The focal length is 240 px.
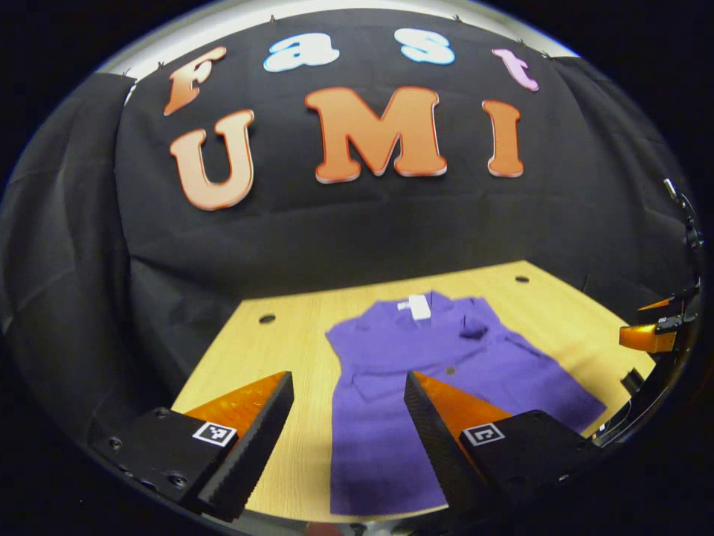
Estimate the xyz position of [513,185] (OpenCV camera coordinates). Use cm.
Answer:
(54.4, -32.5, 64.7)

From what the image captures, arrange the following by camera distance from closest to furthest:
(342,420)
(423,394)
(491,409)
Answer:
1. (491,409)
2. (423,394)
3. (342,420)

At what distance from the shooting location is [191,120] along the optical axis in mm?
495

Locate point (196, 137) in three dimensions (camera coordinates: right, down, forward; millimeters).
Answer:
(-509, -489, 526)

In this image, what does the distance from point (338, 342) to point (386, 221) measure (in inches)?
16.96

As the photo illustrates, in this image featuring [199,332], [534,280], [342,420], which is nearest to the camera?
[342,420]

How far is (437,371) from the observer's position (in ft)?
1.314

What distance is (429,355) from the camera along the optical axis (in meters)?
0.458

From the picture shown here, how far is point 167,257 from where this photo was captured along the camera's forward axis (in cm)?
70.4

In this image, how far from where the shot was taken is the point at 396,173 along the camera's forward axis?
64.7cm

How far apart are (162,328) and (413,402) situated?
3.438ft

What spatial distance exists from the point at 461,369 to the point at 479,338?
0.109 meters

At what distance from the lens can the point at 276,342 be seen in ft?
1.919

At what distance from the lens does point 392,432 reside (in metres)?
0.282

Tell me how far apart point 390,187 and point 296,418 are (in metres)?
0.696

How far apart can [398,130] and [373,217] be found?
31.3 cm

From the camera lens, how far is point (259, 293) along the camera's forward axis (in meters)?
0.839

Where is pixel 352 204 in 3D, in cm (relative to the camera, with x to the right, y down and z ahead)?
(-1.1, -21.8, 69.4)

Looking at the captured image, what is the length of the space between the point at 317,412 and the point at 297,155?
0.715 meters

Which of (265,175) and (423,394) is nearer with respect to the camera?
(423,394)

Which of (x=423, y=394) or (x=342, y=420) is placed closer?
(x=423, y=394)

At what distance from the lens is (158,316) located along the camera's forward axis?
2.315ft

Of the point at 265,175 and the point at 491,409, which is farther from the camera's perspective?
the point at 265,175
